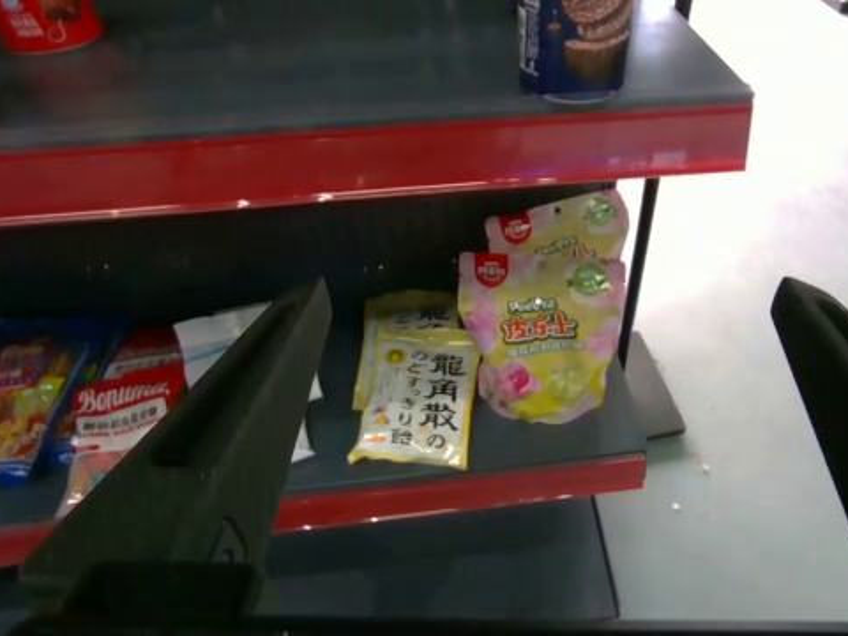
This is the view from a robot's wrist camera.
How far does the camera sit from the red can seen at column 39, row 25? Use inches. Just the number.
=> 16.3
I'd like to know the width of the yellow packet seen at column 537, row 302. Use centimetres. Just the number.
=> 15.9
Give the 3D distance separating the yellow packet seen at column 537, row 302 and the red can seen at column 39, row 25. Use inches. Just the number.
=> 18.2
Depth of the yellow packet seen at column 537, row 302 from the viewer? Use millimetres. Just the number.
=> 615
